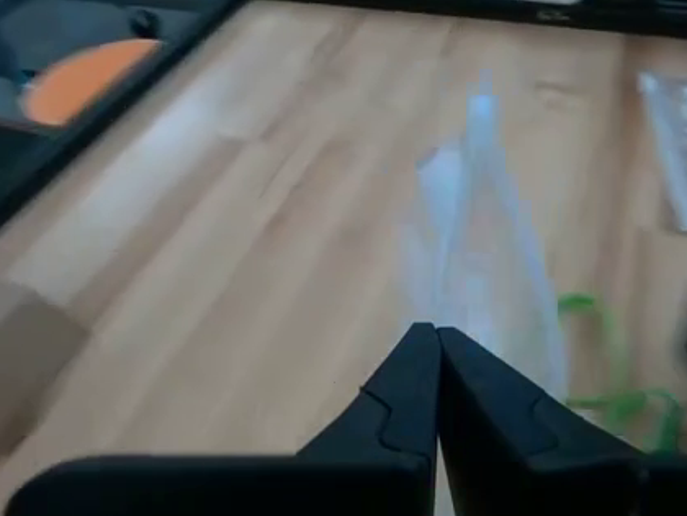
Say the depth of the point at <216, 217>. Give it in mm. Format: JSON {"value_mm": 369}
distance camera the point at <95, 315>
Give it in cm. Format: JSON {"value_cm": 33.1}
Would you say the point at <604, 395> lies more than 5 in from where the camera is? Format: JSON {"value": true}
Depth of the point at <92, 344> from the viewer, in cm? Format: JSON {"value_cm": 31.7}
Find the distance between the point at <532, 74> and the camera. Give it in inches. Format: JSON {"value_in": 16.4}
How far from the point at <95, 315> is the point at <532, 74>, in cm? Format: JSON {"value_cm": 36.1}
